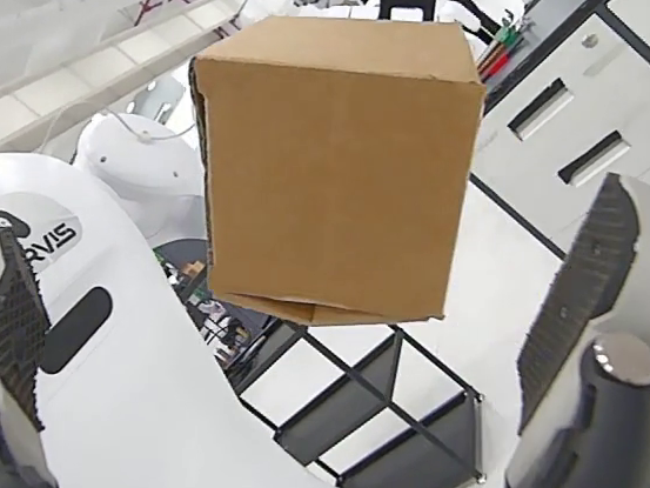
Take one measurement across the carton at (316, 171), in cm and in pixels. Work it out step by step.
Real size ~ 7.7 cm
Opposite edges: (205, 171), (469, 171)
Apparent size = 469 - 205 = 264 px
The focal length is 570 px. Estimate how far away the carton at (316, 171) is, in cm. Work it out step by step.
Distance from the camera = focal length * real size / apparent size = 570 * 7.7 / 264 = 16.6 cm
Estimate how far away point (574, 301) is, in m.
0.091
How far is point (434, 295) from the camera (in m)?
0.179
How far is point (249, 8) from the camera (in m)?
6.956
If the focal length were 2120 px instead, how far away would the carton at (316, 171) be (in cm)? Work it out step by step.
Distance from the camera = focal length * real size / apparent size = 2120 * 7.7 / 264 = 61.8 cm
